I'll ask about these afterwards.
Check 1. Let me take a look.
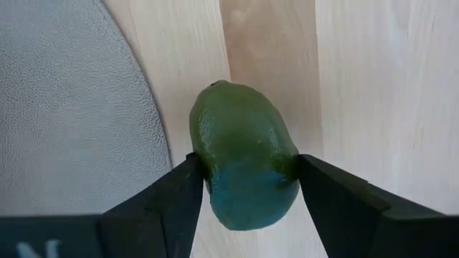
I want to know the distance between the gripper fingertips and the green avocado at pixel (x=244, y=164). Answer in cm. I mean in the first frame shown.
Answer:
1.6cm
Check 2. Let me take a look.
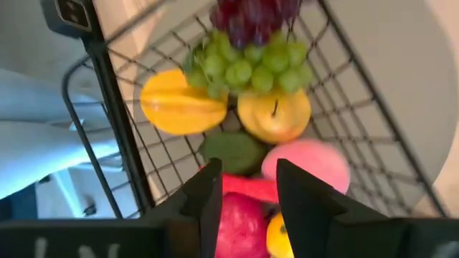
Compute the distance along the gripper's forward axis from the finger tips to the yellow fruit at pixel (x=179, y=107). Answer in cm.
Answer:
13.0cm
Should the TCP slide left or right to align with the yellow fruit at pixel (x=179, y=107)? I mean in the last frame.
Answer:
left
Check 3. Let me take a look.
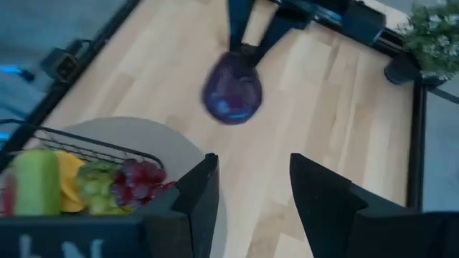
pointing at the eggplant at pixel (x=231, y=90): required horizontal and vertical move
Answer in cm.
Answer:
0.9cm to the left / 1.8cm up
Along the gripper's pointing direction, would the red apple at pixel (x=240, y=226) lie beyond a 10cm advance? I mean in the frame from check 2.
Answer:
no
